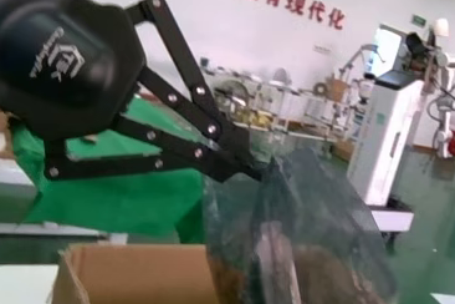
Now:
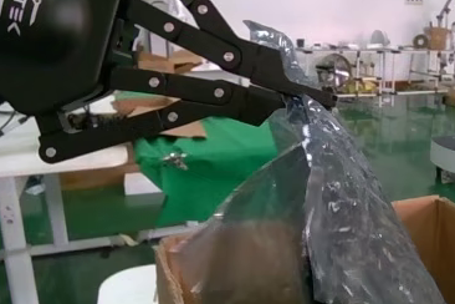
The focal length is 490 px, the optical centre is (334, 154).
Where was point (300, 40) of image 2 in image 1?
[204, 59]
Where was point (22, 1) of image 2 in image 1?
[70, 58]
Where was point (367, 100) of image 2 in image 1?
[258, 133]
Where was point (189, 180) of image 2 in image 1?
[70, 182]
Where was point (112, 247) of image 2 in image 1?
out of view
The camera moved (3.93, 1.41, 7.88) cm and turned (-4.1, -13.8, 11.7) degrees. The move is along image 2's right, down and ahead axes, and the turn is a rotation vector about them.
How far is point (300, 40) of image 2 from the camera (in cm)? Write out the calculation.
Match in image 1: (204, 59)
Lens distortion: small
Without the rotation = (204, 59) rotated by (4.1, 13.8, -11.7) degrees = (304, 43)
Shift in x = 304 − 300 = 4 px, too small to triangulate
Estimated depth ≈ 613.8 cm
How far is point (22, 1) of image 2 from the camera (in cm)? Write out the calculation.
Match in image 1: (70, 58)
Lens distortion: small
Without the rotation = (70, 58) rotated by (4.1, 13.8, -11.7) degrees = (189, 72)
Shift in x = 189 − 22 = 167 px
Pixels from centre = 189 − 334 = -145 px
Depth = (focal length × move right − pixels from centre × move ahead) / shift = (490 × 3.93 − (-145) × 7.88) / 167 = (1925.7 − (-1142.6)) / 167 = 3068.3 / 167 = 18.4 cm
